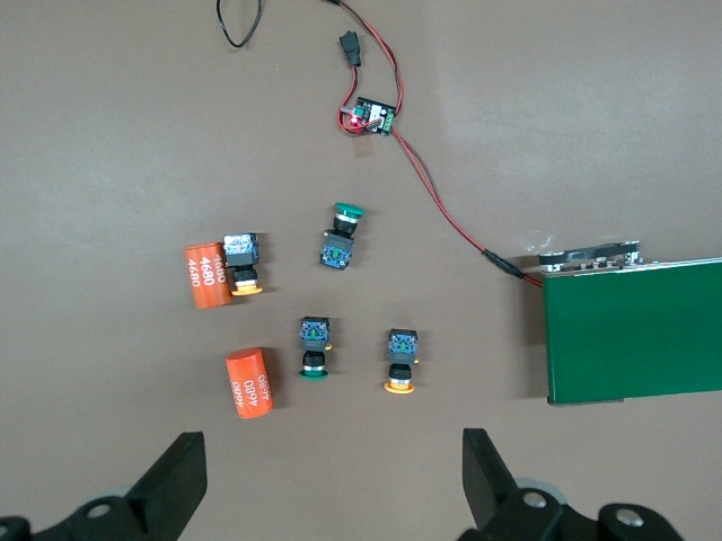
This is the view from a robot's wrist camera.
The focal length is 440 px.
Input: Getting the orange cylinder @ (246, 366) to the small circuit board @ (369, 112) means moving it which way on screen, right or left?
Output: right
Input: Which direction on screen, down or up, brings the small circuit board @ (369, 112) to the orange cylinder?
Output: down
